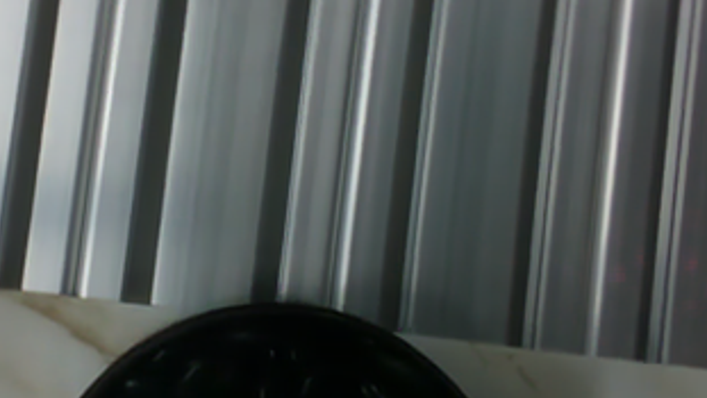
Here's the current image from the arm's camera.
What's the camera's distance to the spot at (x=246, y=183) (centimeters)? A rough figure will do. Roughly 32 cm from the viewpoint.
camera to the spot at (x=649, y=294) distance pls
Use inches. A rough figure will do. It's 13 in away.
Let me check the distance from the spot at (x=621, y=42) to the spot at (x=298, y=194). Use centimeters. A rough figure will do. It's about 11 cm.
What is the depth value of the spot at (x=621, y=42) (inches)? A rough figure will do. 13 in, roughly.
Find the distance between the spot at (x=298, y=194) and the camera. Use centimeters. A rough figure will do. Roughly 32 cm from the viewpoint.
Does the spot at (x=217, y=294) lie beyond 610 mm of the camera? No
